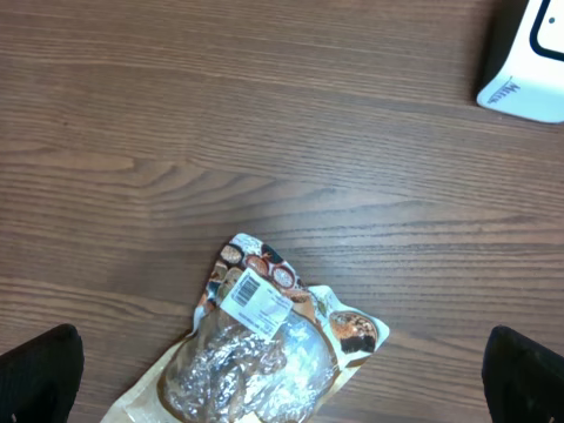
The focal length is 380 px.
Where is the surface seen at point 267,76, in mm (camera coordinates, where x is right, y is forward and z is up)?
(-14, 362, 128)

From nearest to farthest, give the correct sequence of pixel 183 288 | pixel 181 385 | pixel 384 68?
1. pixel 181 385
2. pixel 183 288
3. pixel 384 68

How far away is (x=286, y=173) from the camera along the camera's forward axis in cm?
35.4

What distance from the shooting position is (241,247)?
0.335 meters

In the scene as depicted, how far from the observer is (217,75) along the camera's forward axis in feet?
1.185

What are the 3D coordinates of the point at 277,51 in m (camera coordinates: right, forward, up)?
(-0.004, 0.365, 0.153)

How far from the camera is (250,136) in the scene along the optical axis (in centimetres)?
35.7

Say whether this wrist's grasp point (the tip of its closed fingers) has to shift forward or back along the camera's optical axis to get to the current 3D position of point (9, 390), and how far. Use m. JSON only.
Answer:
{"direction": "back", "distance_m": 0.026}

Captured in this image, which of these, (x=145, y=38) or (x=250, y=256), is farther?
(x=145, y=38)

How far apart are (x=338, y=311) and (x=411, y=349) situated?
82mm

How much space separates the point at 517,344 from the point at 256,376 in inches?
10.17

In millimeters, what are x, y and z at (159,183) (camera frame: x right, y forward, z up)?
(-113, 351, 25)

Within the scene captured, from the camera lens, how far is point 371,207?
353 mm

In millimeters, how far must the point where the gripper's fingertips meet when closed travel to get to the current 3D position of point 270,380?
234

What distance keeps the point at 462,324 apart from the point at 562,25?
25.9cm

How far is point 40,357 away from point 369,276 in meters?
0.300

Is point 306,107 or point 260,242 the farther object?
point 306,107

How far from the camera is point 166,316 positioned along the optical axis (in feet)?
1.115

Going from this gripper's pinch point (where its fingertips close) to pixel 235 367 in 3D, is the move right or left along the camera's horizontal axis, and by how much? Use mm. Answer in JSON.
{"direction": "left", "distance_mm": 35}

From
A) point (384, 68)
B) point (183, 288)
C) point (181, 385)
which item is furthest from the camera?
point (384, 68)

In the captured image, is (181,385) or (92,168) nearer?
(181,385)

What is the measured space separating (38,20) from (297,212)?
0.311 meters

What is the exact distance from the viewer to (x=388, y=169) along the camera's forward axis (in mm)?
356

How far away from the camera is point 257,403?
1.000 ft

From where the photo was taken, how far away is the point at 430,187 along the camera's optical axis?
35.6cm

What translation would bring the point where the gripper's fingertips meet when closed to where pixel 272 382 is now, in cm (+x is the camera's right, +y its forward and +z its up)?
(-0.6, 21.1, -10.4)

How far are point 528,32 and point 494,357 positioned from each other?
31.3 centimetres
